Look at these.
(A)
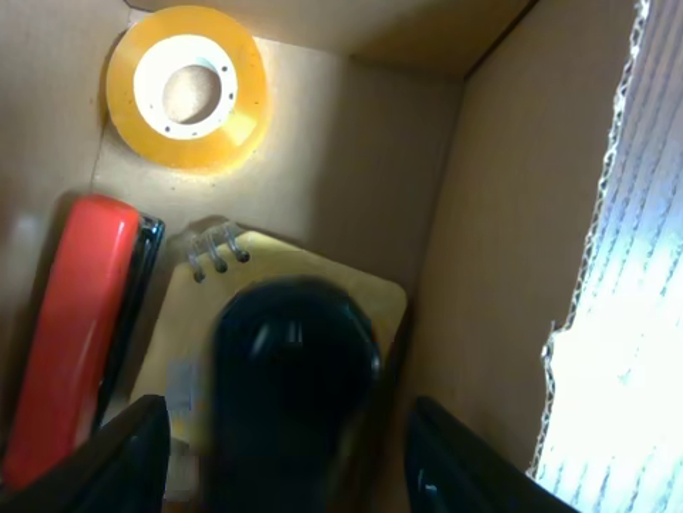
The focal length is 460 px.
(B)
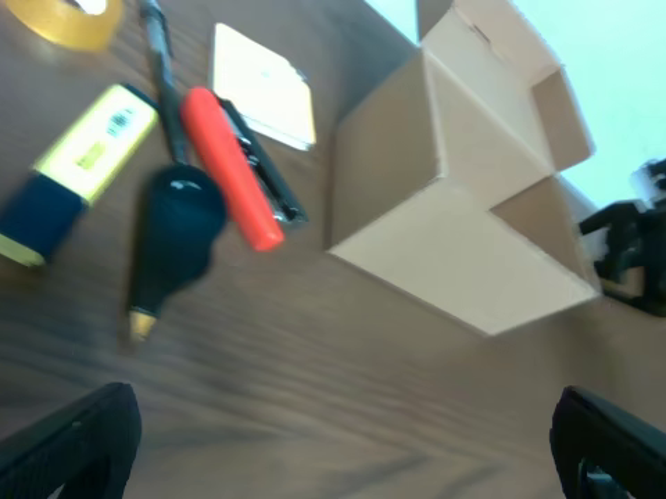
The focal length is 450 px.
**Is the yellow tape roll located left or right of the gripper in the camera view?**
Left.

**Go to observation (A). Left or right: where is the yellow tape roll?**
Left.

